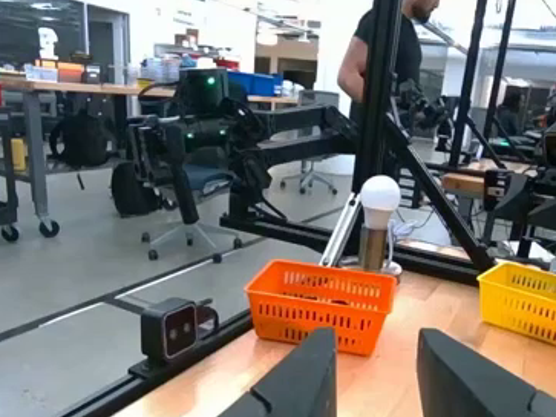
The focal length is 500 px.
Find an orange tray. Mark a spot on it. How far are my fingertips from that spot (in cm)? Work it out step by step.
Where the fingertips would meet: at (385, 349), depth: about 10.9 cm
Orange tray: at (305, 305), depth: about 50.1 cm
Ahead = object depth - fingertip depth = 50.1 - 10.9 = 39.2 cm
Right of the fingertips: about -4.2 cm
Down from the fingertips: about 2.3 cm
Distance = sqrt(ahead^2 + right^2 + down^2) = sqrt(39.2^2 + (-4.2)^2 + 2.3^2) = 39.5 cm
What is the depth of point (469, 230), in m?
0.751
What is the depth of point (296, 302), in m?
0.501
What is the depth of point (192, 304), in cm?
46.9
